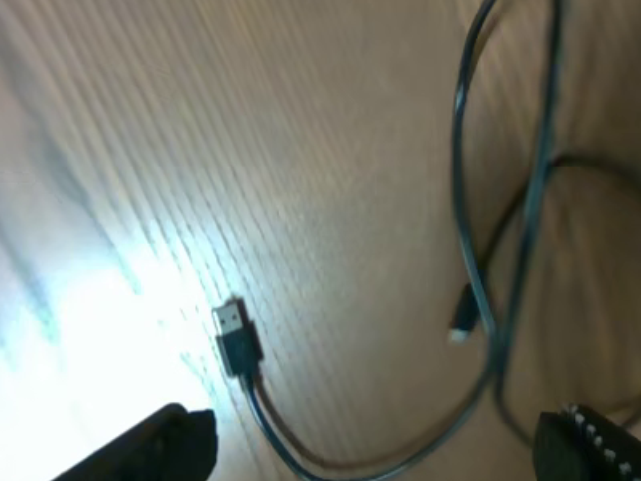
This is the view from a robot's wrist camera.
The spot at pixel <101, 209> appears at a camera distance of 263 mm.
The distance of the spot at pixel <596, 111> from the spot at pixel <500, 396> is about 153 mm.
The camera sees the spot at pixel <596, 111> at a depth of 245 mm.
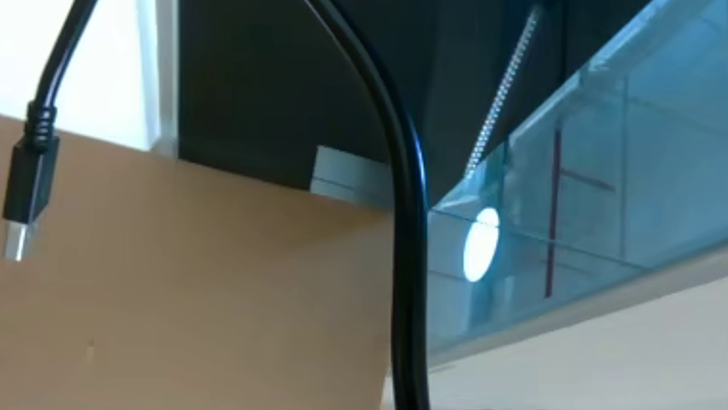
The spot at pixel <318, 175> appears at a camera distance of 1030 mm.
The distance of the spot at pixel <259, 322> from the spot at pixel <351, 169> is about 289 mm.
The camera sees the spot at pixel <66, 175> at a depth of 940 mm.
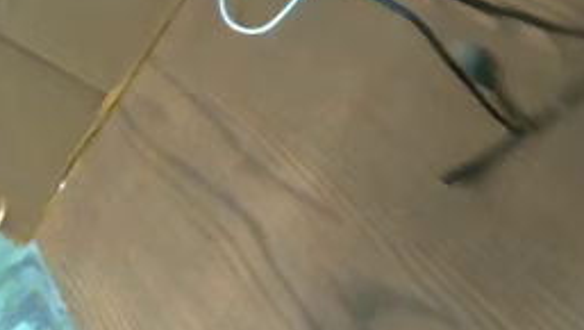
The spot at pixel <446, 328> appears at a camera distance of 459 mm.
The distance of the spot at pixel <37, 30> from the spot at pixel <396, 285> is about 538 mm.
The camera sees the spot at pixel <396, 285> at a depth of 501 mm.
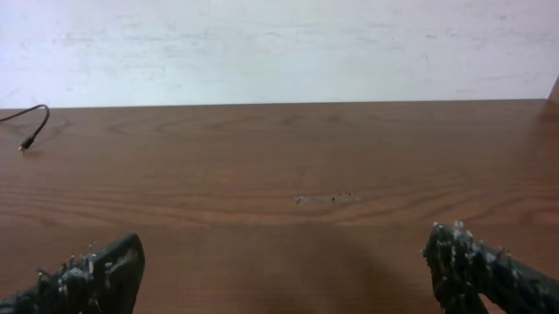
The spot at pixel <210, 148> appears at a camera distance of 461 mm.
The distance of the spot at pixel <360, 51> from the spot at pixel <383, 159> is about 246 mm.
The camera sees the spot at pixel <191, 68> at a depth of 577 mm.
